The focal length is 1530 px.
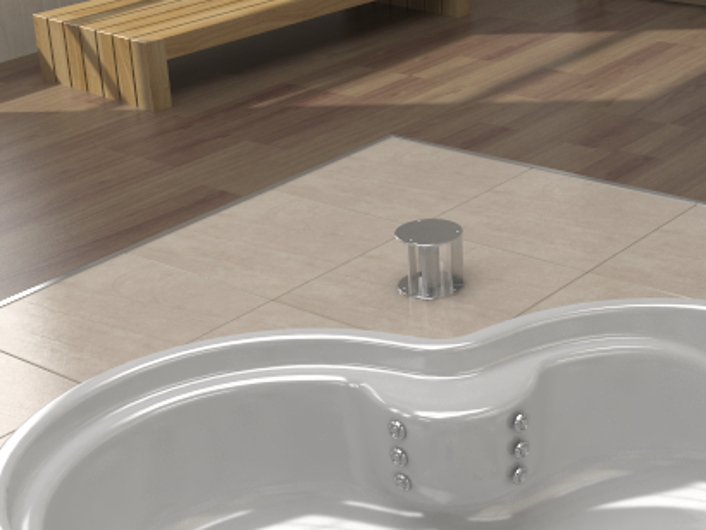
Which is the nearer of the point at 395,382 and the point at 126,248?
the point at 395,382

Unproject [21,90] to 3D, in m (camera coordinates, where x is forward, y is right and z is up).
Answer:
(5.05, -1.08, 0.57)

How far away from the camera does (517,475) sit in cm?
305

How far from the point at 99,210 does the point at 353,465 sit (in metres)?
1.16

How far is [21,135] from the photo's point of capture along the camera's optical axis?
4.60 metres

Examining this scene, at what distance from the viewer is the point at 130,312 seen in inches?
133

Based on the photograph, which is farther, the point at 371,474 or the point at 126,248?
the point at 126,248

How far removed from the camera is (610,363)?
3.18 metres

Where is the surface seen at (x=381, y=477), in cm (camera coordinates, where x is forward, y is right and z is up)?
(313, 6, -43)

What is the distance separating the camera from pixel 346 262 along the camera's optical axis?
3562 millimetres

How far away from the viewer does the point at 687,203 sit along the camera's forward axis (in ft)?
12.3

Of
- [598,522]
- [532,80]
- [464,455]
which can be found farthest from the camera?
[532,80]

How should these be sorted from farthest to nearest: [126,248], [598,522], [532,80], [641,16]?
[641,16] → [532,80] → [126,248] → [598,522]

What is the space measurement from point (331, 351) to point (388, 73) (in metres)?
1.98

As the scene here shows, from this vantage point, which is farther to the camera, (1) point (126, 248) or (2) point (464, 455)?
(1) point (126, 248)

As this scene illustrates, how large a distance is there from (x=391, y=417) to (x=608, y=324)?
53 centimetres

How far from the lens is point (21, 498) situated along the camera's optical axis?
2.79 metres

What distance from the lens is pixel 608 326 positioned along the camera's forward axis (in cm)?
321

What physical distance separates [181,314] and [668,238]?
3.76ft

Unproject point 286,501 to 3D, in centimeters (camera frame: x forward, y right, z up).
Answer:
(324, -14, -50)

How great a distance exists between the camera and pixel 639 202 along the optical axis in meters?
3.78

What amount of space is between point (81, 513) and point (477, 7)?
128 inches

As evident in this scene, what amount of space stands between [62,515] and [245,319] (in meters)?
0.63
